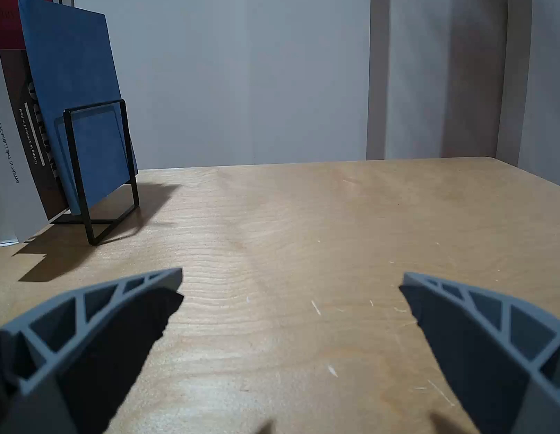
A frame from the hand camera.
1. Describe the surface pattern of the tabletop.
Light wood grain with a few pale scuffs
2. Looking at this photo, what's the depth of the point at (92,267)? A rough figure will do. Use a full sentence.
From the look of it, the point at (92,267) is 31 cm from the camera.
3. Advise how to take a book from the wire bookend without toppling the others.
Grip its spine and slide it out slowly.
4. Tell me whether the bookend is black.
Yes, it is black.
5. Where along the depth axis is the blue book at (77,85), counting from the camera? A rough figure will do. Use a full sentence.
The blue book at (77,85) is at a depth of 36 cm.
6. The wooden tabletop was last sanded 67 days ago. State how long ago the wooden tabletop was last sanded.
67 days ago
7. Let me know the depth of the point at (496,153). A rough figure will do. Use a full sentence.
From where the picture was taken, the point at (496,153) is about 168 cm away.
